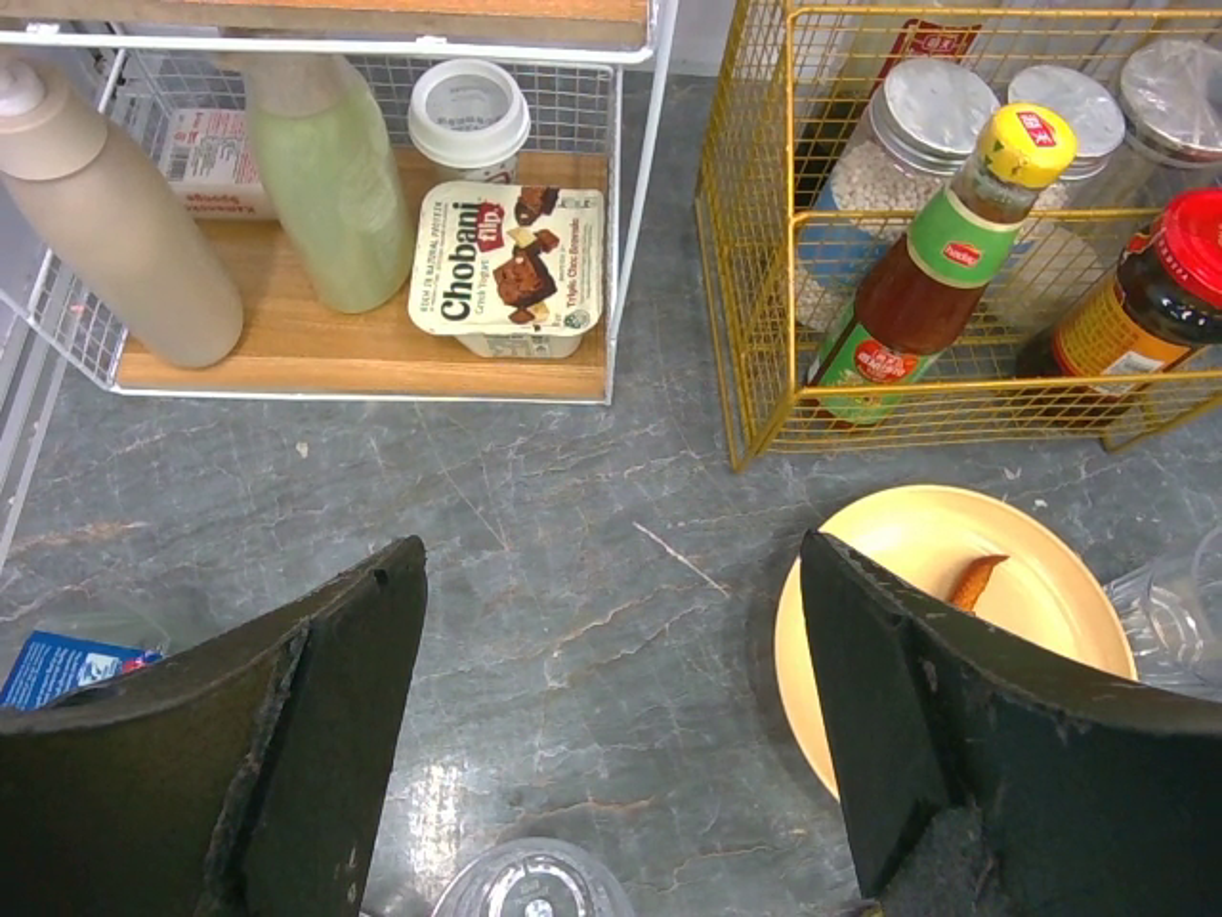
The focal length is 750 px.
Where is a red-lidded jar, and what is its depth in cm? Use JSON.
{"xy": [1152, 314], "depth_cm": 34.4}
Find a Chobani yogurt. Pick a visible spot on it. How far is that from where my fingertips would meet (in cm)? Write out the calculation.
Where the fingertips would meet: at (610, 558), depth ≈ 14.9 cm
Chobani yogurt: at (506, 276), depth ≈ 43.3 cm
Ahead = object depth − fingertip depth = 43.3 − 14.9 = 28.4 cm
Right of the fingertips ≈ -6.5 cm
Down from the fingertips ≈ -12.6 cm
Distance = √(ahead² + right² + down²) = √(28.4² + (-6.5)² + (-12.6)²) = 31.7 cm
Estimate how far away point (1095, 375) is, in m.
0.389
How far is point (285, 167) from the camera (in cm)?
36.1
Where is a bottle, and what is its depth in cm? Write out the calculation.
Location: (79, 176)
Edges: (58, 255), (155, 169)
Size in pixels = √((155 − 58)² + (255 − 169)²) = 130 px
Actual size ≈ 6.0 cm
Depth = focal length × actual size / size in pixels = 750 × 6.0 / 130 = 34.6 cm
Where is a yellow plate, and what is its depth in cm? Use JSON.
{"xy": [923, 530], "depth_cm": 44.0}
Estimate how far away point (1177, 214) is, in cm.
33.1
